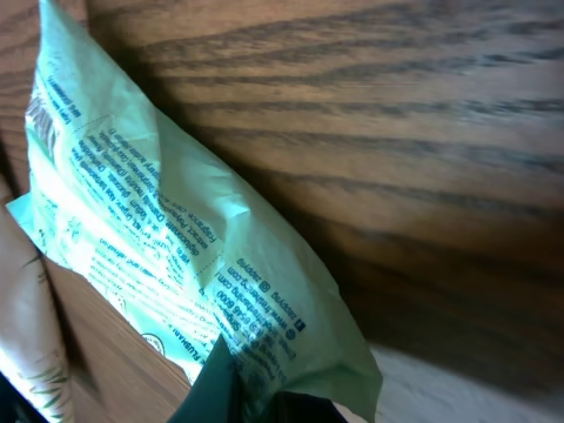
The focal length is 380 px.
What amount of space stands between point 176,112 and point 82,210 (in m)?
0.036

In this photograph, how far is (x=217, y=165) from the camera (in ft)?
0.296

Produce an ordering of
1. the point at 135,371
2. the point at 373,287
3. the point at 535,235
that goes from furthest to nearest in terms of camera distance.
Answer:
the point at 135,371
the point at 373,287
the point at 535,235

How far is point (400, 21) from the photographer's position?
0.062 metres

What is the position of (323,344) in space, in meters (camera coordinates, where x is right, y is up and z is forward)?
(0.008, -0.027, 0.077)

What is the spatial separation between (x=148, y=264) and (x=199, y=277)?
0.018m

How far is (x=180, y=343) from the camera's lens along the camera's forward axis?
96mm

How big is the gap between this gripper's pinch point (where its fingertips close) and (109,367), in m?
0.178

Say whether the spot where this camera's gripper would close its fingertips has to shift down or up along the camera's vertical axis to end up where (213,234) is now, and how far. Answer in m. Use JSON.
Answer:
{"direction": "up", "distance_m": 0.029}

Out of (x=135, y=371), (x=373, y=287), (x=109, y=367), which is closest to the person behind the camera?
(x=373, y=287)

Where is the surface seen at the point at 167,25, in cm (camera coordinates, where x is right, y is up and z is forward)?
(-2.8, 4.6, 9.3)

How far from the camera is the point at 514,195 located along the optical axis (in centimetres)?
6.2

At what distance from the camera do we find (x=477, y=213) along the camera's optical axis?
0.217ft

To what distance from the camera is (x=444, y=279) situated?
7.5 cm

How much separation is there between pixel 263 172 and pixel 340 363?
0.046m

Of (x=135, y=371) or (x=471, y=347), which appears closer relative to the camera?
(x=471, y=347)

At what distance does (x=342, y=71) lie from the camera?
71 mm

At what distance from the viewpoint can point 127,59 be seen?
107 millimetres

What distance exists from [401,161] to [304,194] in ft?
0.078

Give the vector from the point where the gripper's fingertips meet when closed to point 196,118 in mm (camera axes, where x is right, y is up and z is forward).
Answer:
(-18, 59, 4)

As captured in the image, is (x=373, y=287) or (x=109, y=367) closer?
(x=373, y=287)

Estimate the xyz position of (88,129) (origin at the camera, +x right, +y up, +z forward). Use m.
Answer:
(-0.048, 0.020, 0.092)

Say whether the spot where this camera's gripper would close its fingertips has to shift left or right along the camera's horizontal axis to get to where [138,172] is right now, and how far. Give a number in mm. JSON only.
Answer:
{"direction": "left", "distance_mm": 30}

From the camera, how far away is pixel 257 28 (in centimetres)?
7.8

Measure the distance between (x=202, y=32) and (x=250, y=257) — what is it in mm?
53

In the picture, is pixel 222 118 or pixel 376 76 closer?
pixel 376 76

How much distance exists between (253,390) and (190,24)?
0.081 metres
